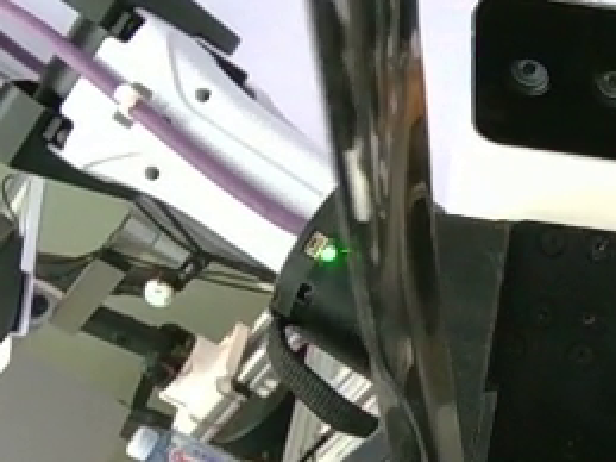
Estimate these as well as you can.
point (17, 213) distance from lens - 37.5 in
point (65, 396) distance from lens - 112.2 in
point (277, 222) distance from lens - 15.3 in
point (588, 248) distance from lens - 8.0 in
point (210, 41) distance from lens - 18.0 in
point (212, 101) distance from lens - 15.9 in
